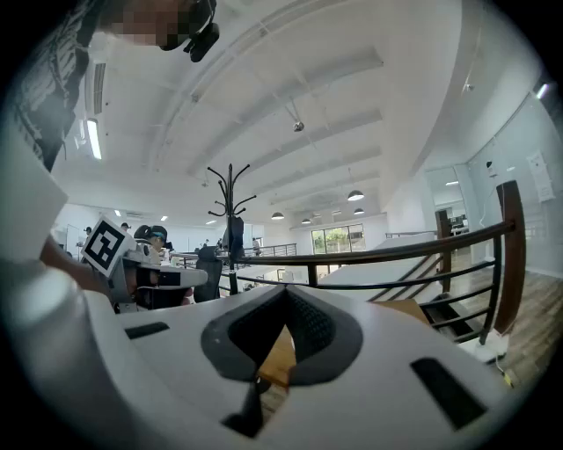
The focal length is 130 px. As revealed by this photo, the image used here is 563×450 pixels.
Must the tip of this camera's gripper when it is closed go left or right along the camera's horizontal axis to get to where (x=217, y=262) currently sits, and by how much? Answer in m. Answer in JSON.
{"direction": "left", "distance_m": 0.693}

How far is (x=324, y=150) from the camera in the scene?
11.742 ft

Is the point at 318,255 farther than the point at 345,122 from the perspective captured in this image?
No

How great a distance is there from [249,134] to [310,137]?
5.218 ft

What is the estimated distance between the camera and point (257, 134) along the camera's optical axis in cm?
288.6

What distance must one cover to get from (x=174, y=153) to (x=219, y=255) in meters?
3.392

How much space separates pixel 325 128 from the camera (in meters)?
2.867

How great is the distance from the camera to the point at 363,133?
9.207 ft

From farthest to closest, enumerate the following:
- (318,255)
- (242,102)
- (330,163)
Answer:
(330,163) > (242,102) > (318,255)

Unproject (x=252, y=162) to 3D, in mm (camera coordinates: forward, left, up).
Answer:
(3893, 1004, 1901)

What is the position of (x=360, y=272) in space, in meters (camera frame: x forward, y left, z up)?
(1.897, -1.219, -0.819)

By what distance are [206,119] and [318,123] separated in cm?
254.1

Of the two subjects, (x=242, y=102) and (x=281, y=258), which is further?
(x=242, y=102)

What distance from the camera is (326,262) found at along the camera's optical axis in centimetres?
88.2

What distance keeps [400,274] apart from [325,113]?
3462mm

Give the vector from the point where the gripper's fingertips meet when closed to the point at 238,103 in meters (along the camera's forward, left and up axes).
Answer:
(1.900, 0.900, 2.410)

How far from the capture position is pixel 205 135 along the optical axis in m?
2.550

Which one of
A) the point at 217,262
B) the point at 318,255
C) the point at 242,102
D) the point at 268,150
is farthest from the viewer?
the point at 268,150

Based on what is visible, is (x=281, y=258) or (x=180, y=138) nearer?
(x=281, y=258)

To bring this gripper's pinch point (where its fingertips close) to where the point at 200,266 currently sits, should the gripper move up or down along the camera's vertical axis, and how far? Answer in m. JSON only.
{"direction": "down", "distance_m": 0.476}

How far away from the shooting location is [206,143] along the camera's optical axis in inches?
109.38

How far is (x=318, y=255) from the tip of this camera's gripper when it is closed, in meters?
0.885

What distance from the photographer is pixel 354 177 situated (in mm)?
4573

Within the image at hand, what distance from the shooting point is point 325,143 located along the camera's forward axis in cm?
330.4

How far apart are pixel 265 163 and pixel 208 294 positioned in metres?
3.740

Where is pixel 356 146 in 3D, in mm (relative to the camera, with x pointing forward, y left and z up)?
(3291, -2108, 2237)

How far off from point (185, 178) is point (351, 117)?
5066 mm
